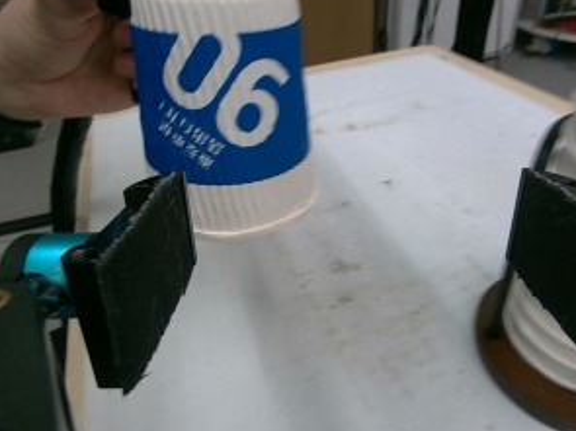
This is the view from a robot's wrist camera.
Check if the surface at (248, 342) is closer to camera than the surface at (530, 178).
No.
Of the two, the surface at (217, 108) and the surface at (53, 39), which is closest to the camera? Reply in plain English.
The closer one is the surface at (217, 108).
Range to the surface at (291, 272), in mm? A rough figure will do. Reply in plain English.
Estimated at 304 millimetres.
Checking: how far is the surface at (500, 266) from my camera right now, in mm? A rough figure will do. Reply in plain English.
Its depth is about 288 millimetres.
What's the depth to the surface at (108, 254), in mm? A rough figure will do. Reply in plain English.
Approximately 71 millimetres.
